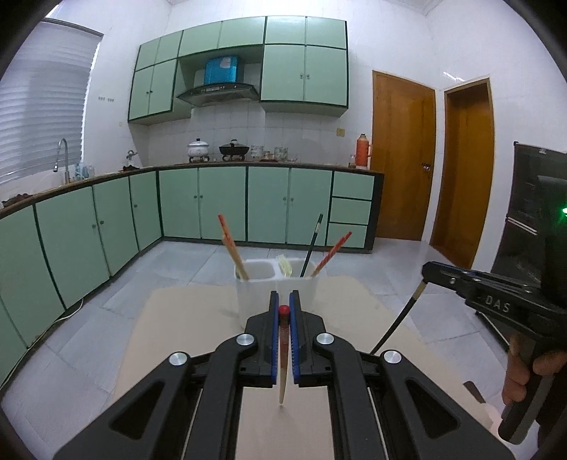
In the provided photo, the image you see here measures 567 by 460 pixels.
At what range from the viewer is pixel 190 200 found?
190.4 centimetres

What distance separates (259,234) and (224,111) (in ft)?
4.737

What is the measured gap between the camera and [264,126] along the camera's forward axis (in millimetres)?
2105

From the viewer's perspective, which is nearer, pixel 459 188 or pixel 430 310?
pixel 430 310

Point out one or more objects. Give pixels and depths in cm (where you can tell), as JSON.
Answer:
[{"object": "dark appliance", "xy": [535, 212]}, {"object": "red-and-tan chopstick", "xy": [282, 357]}, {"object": "white two-compartment holder", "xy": [275, 283], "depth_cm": 35.8}]

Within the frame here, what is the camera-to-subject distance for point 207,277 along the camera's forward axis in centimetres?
150.1

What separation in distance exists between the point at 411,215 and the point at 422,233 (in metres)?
0.326

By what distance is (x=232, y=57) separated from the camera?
156.4 centimetres

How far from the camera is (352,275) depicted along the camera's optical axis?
63.74 inches

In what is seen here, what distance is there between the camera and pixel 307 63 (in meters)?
1.459

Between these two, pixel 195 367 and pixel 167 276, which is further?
pixel 167 276

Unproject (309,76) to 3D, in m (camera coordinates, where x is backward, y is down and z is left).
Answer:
(-1.508, -1.457, -0.231)

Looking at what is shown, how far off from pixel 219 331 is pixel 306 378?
1.197ft

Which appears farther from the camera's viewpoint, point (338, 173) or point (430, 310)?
point (338, 173)

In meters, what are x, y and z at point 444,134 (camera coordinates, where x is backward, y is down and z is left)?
(-1.841, -1.282, -1.933)

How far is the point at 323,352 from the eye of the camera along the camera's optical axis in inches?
2.91

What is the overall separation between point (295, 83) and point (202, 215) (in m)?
1.498

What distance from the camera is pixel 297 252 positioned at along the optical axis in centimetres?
197.4
